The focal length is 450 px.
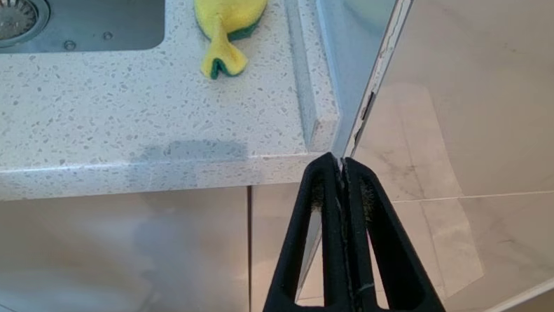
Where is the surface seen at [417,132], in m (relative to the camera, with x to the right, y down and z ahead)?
(0.085, -0.014, 0.272)

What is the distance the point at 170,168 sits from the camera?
0.31 m

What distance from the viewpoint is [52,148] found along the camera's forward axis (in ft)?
1.01

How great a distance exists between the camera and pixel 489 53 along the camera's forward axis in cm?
21.6

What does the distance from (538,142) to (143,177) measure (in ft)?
0.88

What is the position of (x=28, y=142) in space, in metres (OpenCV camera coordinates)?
(-0.164, -0.008, 0.310)

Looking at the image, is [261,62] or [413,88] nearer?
[413,88]

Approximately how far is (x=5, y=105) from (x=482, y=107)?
310mm

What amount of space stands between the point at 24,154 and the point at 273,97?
0.17 m

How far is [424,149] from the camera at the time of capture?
0.947ft

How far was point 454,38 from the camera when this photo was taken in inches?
8.12

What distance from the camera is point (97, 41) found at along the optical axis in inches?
25.59

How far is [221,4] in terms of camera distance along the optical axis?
0.35 m

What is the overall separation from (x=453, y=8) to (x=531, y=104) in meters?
0.10

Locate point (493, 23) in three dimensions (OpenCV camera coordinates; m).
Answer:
(0.095, -0.058, 0.199)

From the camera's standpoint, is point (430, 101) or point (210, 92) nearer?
point (430, 101)

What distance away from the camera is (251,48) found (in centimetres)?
36.0

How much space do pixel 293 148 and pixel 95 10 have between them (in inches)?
19.55

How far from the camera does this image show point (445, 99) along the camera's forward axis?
0.24 m

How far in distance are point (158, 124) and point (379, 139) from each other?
0.15 m
